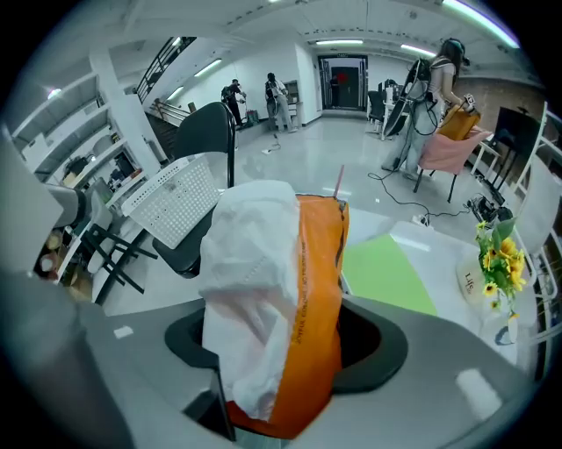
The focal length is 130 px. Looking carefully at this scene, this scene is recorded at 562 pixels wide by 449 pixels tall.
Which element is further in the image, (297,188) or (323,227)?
(297,188)

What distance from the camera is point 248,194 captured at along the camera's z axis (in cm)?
9.6

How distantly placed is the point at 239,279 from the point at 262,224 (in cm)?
3.3

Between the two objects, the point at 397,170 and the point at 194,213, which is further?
the point at 397,170

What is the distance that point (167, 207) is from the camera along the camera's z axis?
14.07 inches

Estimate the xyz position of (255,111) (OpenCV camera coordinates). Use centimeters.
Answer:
(-76.2, -355.8, 321.7)

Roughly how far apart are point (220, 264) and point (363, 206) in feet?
3.75

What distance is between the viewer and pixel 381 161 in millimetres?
1400

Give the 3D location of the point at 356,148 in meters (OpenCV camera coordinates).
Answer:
(1.195, -1.270, 1.741)

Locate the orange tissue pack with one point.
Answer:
[306, 289]

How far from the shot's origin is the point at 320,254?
82 millimetres

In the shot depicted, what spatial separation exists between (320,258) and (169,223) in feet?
1.67

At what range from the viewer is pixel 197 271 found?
0.39 metres

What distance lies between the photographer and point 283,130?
9.837 ft

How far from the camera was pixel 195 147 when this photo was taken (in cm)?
44.4

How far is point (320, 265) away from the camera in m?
0.08

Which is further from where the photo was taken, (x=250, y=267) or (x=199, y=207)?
(x=199, y=207)

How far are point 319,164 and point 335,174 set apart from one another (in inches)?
12.83
